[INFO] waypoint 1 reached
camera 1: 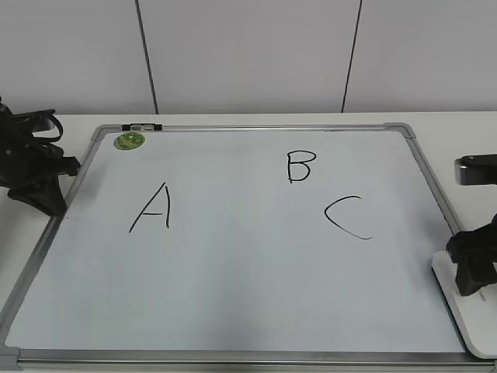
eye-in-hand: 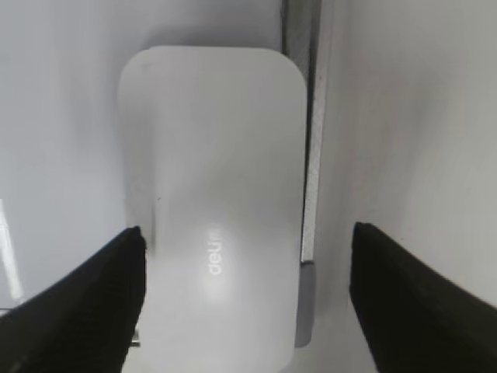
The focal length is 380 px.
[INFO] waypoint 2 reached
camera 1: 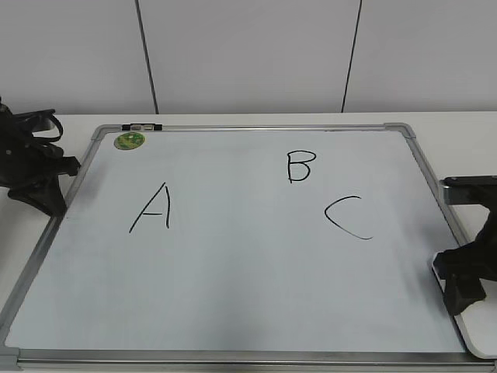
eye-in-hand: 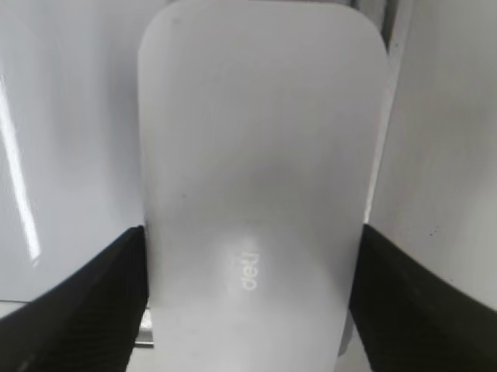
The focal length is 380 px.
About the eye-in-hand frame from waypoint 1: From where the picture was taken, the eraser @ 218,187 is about 5.3 inches away.
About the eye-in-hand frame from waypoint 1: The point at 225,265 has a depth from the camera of 5.6 inches.
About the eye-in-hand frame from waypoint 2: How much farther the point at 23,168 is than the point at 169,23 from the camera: 2.1 inches.
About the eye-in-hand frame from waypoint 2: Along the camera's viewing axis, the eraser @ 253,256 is 4.2 inches out.
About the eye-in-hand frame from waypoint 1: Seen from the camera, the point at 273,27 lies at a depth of 5.8 inches.
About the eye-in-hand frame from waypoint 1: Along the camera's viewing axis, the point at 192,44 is 5.9 inches out.
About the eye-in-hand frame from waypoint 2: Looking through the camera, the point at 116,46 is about 4.9 inches away.
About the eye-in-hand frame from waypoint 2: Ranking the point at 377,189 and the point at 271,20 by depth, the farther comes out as the point at 377,189.
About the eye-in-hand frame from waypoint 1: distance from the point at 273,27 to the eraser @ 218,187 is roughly 2.6 inches
